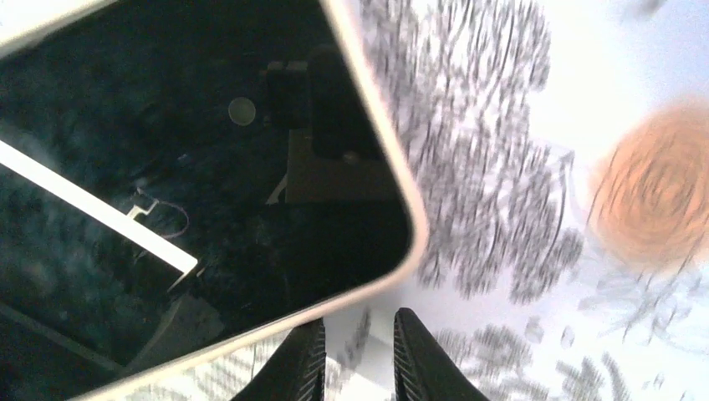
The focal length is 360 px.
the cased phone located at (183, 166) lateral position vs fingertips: Left: 0.04 metres
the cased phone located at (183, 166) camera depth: 0.08 metres
